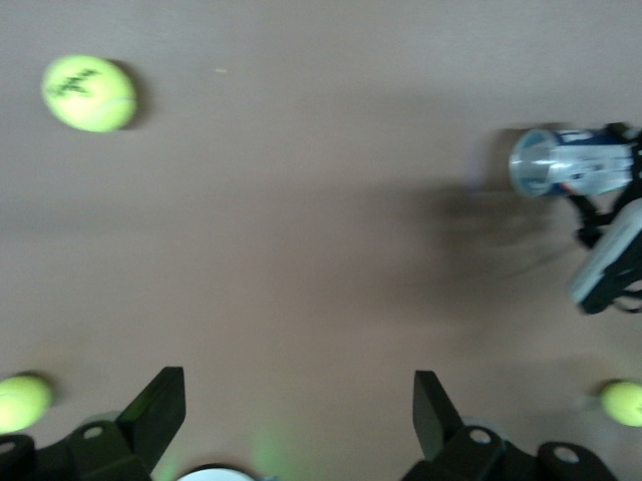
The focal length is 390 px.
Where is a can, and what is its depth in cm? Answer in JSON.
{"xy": [554, 162], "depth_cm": 40.3}
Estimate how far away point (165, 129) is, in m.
0.418
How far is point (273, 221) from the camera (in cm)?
47.4
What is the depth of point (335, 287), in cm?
52.0
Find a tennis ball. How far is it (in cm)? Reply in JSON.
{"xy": [87, 92], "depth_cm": 34.3}
